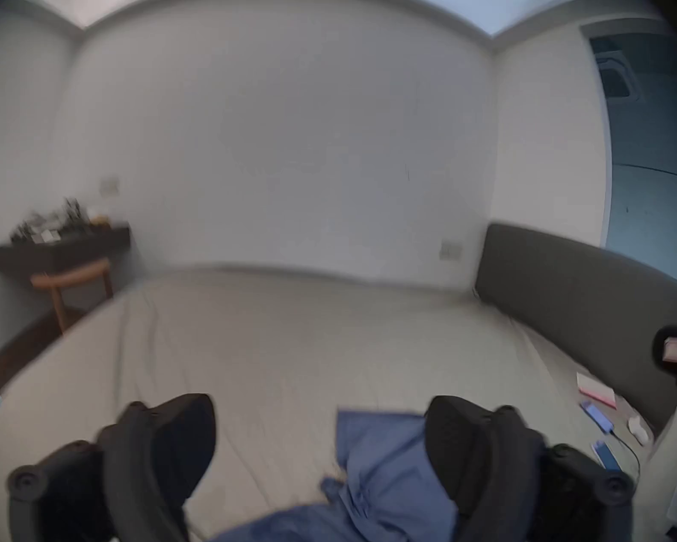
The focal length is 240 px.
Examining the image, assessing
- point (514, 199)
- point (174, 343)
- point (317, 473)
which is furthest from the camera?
point (514, 199)

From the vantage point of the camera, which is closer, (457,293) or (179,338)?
(179,338)

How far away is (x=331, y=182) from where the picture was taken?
4.156ft

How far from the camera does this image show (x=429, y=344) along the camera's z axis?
2.615 ft

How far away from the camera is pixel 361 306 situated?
1.042 metres

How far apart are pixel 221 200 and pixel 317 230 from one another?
0.561 metres

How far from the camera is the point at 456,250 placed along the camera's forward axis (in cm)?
149.7

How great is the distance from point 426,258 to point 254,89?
1421 mm

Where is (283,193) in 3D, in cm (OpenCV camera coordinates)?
(-28.9, -42.0, 123.9)

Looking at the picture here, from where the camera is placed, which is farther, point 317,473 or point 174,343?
point 174,343

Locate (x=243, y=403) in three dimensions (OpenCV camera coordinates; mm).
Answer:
(-198, 278, 435)

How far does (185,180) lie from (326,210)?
0.812 metres

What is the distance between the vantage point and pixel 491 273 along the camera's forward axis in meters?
1.401

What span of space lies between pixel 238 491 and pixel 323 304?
2.626 feet

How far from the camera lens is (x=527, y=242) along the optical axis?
3.636 ft

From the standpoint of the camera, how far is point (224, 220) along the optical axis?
122.2cm

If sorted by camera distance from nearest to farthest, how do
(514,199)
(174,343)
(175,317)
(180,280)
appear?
(174,343) < (175,317) < (180,280) < (514,199)

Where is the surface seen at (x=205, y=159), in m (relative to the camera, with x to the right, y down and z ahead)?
(-0.709, -0.621, 1.110)

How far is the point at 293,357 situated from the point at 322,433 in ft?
0.847

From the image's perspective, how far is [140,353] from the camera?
48.3 cm

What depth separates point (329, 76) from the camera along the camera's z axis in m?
1.090

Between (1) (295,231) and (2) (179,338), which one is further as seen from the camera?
(1) (295,231)

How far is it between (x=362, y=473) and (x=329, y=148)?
134.9cm
